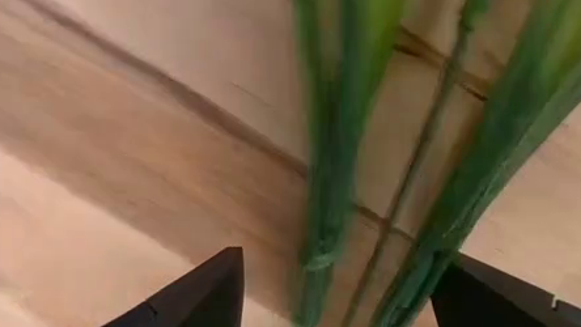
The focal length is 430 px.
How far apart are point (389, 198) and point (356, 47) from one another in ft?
0.12

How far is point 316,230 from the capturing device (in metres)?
0.11

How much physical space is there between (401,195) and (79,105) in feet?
0.26

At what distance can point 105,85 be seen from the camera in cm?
10.0

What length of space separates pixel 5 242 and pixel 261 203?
7.7cm

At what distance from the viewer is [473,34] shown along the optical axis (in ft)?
0.28

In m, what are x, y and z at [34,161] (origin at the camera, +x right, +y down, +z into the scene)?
(-0.065, 0.000, 0.110)

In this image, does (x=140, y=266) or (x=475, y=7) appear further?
(x=140, y=266)

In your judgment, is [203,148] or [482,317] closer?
[482,317]

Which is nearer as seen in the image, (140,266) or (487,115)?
(487,115)

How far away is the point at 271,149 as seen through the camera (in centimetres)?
10.0

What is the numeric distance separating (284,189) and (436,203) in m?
0.04

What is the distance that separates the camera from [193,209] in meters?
0.11

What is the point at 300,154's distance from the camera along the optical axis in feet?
0.33

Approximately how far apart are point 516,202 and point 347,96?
46 mm

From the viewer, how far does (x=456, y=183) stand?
97 mm

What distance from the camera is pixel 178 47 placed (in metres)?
0.09

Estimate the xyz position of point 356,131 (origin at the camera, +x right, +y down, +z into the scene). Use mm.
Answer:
(15, -7, 96)

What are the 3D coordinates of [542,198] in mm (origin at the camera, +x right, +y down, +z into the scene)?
(58, 8, 94)

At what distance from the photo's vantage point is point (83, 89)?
10.1 centimetres

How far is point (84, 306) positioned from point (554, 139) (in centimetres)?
13.3
